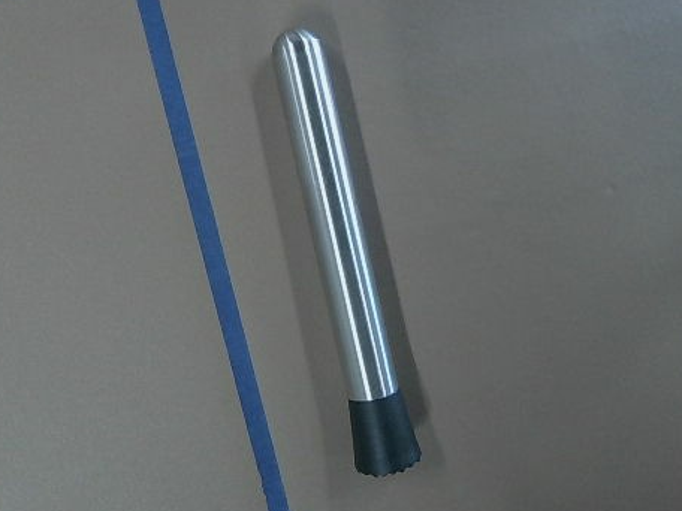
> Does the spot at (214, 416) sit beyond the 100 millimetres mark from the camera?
Yes.
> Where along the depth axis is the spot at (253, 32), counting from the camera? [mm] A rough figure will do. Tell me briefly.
Depth: 321 millimetres.
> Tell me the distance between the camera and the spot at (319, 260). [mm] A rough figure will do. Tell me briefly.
327 millimetres, roughly.
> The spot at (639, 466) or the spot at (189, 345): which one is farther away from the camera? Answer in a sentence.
The more distant is the spot at (639, 466).
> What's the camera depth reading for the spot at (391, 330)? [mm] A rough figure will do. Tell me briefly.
Roughly 346 millimetres.
